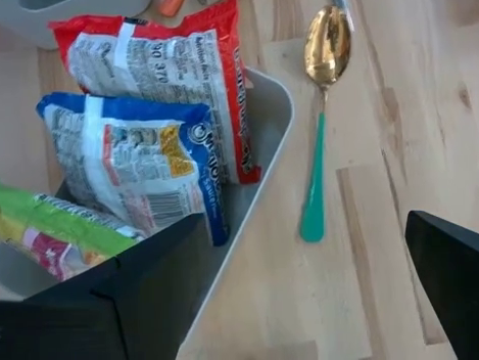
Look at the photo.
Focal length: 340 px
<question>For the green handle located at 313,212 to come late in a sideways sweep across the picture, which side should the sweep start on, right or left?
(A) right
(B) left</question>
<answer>(B) left</answer>
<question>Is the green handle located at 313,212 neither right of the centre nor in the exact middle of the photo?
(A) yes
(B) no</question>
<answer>(B) no</answer>
